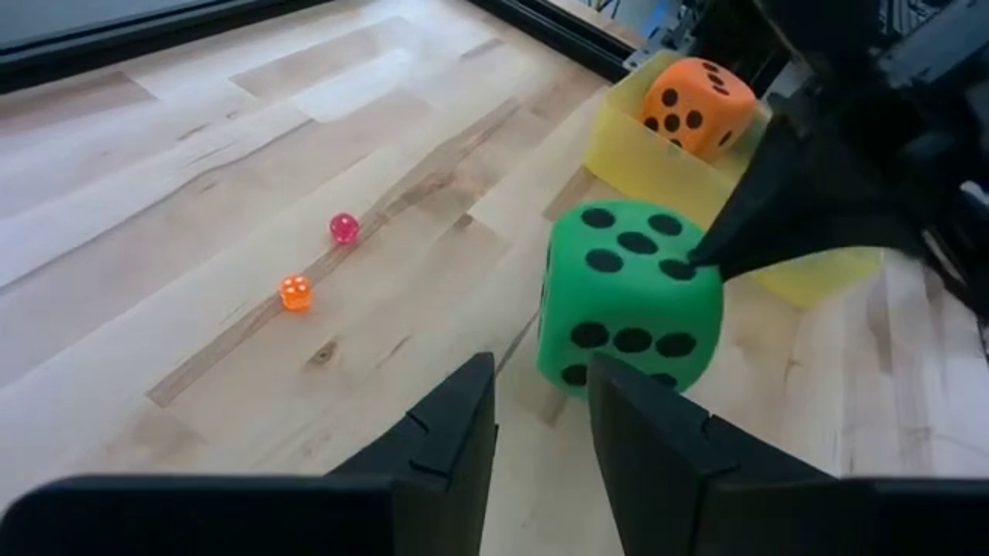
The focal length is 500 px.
which direction should the robot hand go, and how much, to face the orange-red die near [699, 107] straight on
a) left: 0.168 m and up: 0.051 m
b) left: 0.168 m and down: 0.051 m
c) right: 0.168 m and up: 0.051 m
d) right: 0.168 m and down: 0.051 m
c
What distance is the orange die near [297, 291] from the robot's fingertips?
a) 0.298 m
b) 0.211 m
c) 0.419 m
b
Which way is the green die near [634, 306] from the fingertips, left or right, and how far?
a) right: 0.047 m
b) left: 0.047 m
a
Relative to the claw's center line in the wrist camera, how far up or down is the yellow bin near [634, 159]?
up: 0.008 m
right of the claw: the yellow bin?
a) No
b) Yes
b
After going 0.079 m forward, am I still short of the green die near [634, 306]?
a) Yes
b) No
a
How deep is the yellow bin relative to the fingertips, in the gripper's pointing direction?
a) 0.173 m
b) 0.043 m
c) 0.087 m
d) 0.344 m
d
